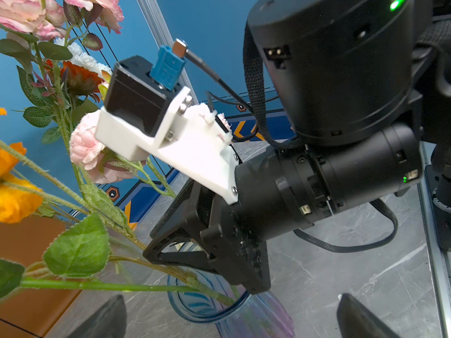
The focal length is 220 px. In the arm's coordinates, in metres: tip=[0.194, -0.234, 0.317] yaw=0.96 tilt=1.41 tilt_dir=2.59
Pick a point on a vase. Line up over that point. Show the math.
Vase: at (254, 324)
Going straight down, the gripper lands: below the image
Error right in the image ≈ -0.031 m
Error up in the image ≈ 0.063 m
Image right, in the arm's axes = (cos(yaw), sin(yaw)) = (cos(0.96), sin(0.96)) = (0.574, 0.819)
Image up, in the arm's axes = (-sin(yaw), cos(yaw)) = (-0.819, 0.574)
Move = error right × image right + error up × image up = -0.031 × (0.574, 0.819) + 0.063 × (-0.819, 0.574) = (-0.069, 0.011) m
Goal = tip + move = (0.194, -0.234) + (-0.069, 0.011) = (0.125, -0.223) m
Length of the move = √((-0.069)² + 0.011²) = 0.070 m
Lined up to begin with (within 0.02 m)? 0.070 ≥ 0.02, so no
